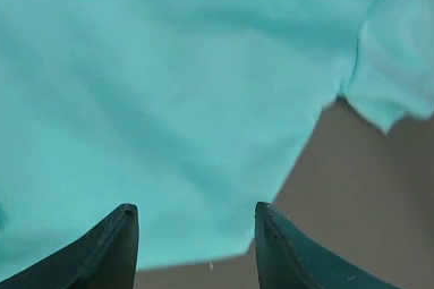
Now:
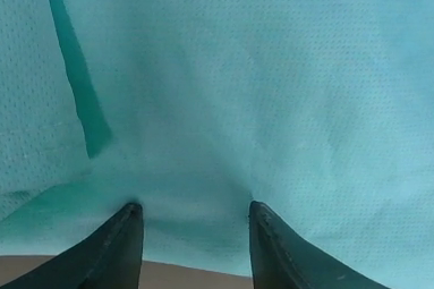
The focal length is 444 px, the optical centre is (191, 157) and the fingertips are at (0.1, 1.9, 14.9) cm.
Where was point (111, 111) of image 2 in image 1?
[9, 206]
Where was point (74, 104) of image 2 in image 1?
out of view
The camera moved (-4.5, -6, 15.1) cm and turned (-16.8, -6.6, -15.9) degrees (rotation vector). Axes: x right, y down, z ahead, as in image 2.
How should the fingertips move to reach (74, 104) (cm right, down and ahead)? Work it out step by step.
Same point in image 1: out of view, so can't triangulate
Depth by eye: about 13.0 cm
Right of the camera = (x - centre x) * depth / focal length = (74 - 191) * 13.0 / 444 = -3.4 cm
Down from the camera = (y - centre y) * depth / focal length = (104 - 157) * 13.0 / 444 = -1.6 cm
From the fingertips = (right, down, depth) - fingertips = (-3.4, -1.6, 13.0) - (0.1, 1.9, 14.9) = (-3.5, -3.5, -1.9) cm
Between the fingers? no
